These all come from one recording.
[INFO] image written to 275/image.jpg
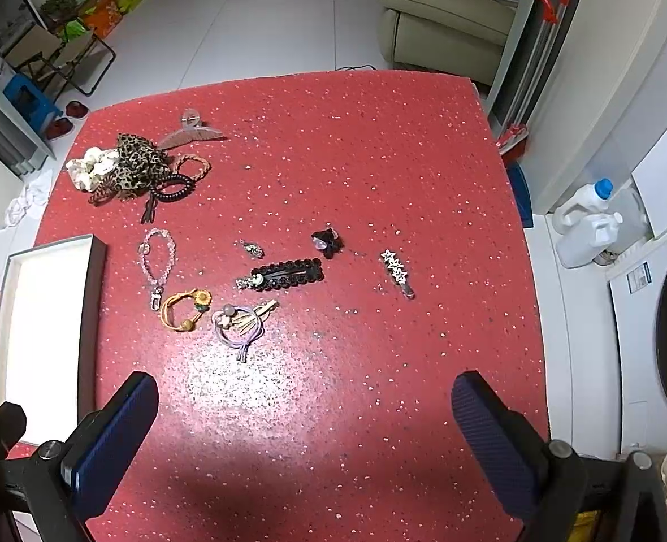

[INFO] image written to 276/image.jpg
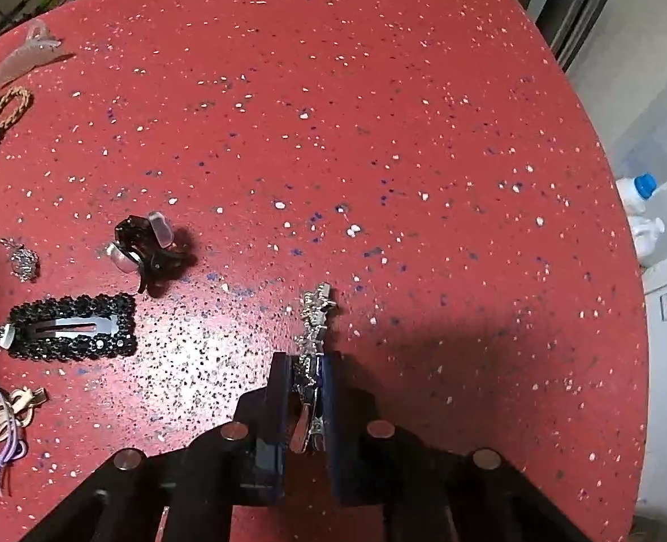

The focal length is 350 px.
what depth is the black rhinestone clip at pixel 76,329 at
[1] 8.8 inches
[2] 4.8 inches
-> 2
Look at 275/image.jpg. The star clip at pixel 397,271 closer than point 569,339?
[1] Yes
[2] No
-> 1
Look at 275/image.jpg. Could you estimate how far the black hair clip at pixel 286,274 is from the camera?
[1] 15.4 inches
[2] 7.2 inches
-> 1
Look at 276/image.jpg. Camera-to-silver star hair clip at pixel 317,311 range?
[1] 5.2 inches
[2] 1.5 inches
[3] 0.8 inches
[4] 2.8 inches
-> 1
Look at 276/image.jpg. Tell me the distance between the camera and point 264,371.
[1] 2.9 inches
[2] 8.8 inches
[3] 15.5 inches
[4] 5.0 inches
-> 4
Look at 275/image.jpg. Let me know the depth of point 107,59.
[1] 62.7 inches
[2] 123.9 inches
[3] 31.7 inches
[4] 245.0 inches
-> 1
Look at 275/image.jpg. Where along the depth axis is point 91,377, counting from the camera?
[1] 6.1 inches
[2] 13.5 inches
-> 2
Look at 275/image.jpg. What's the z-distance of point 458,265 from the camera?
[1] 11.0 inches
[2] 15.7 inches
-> 2
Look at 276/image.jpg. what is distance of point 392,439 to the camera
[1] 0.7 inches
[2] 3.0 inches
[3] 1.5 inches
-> 2
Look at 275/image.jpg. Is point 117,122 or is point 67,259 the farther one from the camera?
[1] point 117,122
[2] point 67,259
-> 1
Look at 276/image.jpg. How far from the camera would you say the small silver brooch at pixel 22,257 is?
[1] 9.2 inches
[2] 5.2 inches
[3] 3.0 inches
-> 2
